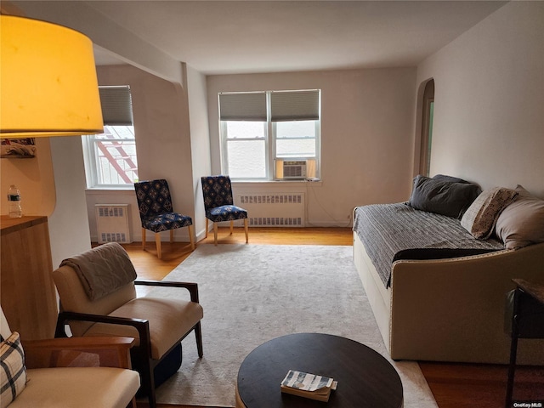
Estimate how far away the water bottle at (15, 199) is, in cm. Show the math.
Endpoints: (12, 184), (15, 217)
Actual size ≈ 19.2 cm
Apparent size = √((15 - 12)² + (217 - 184)²) = 33 px
Focal length ≈ 350 px
Distance from the camera = focal length · actual size / apparent size = 350 · 19.2 / 33 = 203.6 cm
